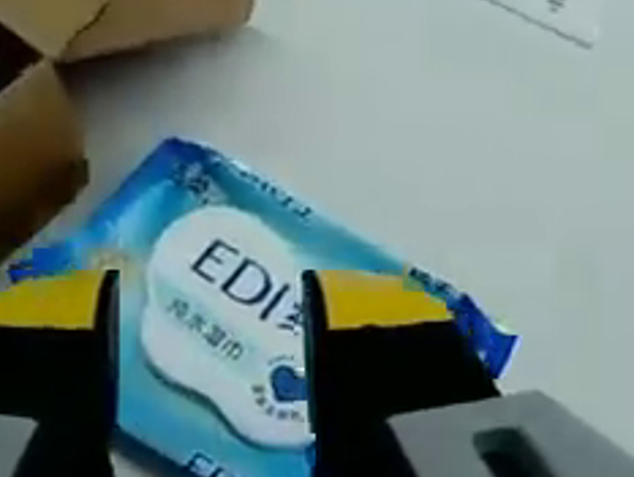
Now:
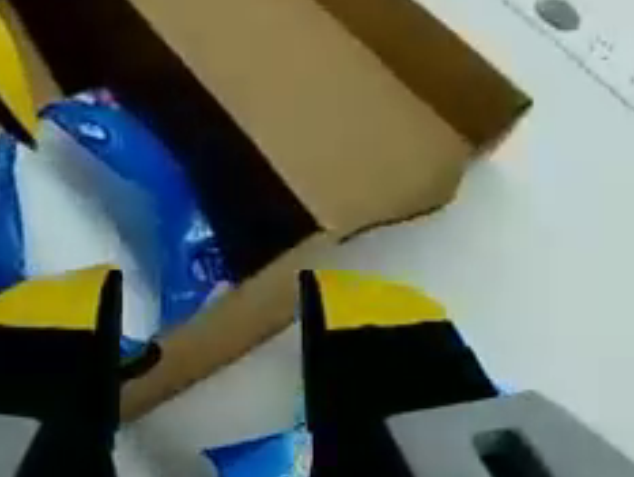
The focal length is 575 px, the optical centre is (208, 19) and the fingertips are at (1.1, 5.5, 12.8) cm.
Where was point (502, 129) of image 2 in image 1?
out of view
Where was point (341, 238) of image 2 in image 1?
[63, 64]
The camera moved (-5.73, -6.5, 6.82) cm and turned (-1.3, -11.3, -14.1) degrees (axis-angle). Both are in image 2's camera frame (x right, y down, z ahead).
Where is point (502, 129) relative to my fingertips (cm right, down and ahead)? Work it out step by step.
In image 1: out of view, so can't triangulate
Depth by eye ≈ 26.0 cm
Right of the camera ≈ 14.9 cm
Down from the camera ≈ 5.6 cm
From the fingertips = (right, down, depth) - fingertips = (14.9, 5.6, 26.0) - (1.1, 5.5, 12.8) = (13.8, 0.1, 13.2) cm
If I closed now, would that point be between the fingertips? no
